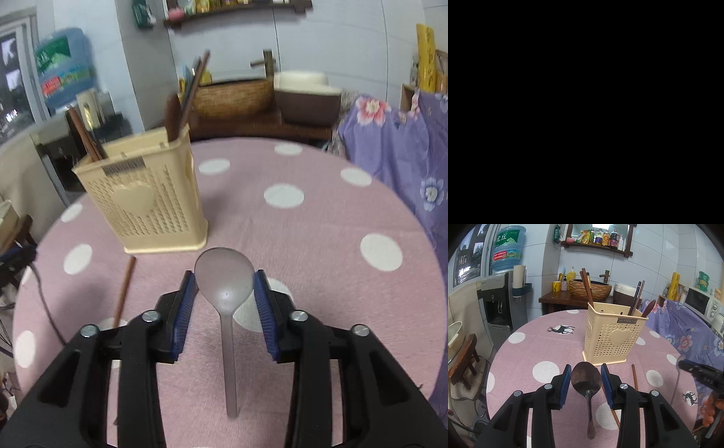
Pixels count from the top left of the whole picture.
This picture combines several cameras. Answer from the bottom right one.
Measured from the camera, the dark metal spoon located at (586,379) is 10.5 cm away.
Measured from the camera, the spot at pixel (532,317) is 91.2 cm away.
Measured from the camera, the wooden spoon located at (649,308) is 21.4 cm away.
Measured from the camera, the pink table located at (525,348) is 29.6 cm away.
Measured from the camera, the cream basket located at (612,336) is 22.9 cm away.
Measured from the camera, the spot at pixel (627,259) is 85.6 cm away.
